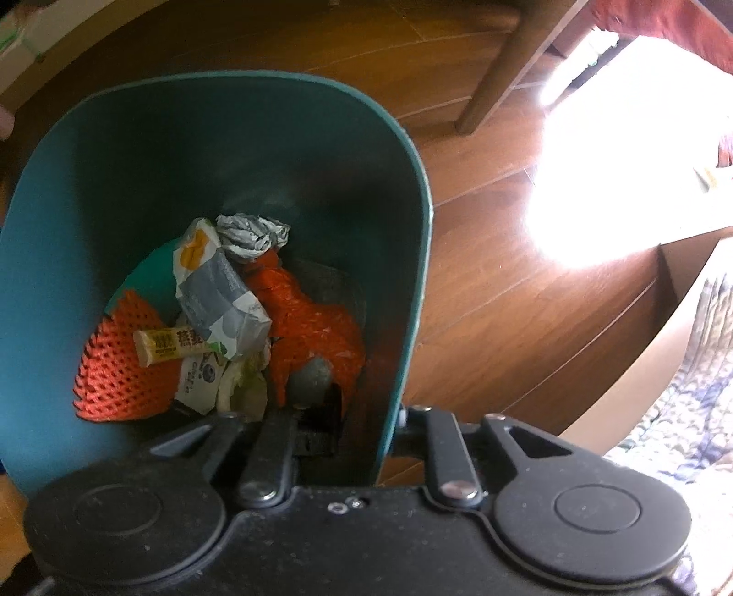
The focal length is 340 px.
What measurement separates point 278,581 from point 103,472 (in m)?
0.04

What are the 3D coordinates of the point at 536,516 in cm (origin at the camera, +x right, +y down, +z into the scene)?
(3.1, 3.4, 4.3)

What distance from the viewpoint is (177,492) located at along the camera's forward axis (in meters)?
0.05

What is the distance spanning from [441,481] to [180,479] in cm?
5.0

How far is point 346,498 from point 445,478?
1.9 cm

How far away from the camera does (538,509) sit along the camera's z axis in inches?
1.77

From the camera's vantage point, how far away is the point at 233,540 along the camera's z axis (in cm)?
4.2

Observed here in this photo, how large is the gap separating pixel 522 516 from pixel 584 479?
0.060ft

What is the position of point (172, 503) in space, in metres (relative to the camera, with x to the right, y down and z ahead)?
(-0.032, 0.033, 0.046)

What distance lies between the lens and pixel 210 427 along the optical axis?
3.06 inches

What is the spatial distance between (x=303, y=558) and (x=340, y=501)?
15 mm

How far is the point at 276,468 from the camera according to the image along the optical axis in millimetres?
62

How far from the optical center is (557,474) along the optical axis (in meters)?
0.05

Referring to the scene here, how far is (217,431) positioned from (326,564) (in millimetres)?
48

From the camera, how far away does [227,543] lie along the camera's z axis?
0.134 ft

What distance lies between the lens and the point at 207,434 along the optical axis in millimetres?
76

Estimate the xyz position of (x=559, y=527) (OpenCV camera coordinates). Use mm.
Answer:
(34, 35, 40)

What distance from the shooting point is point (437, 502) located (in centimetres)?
5.2
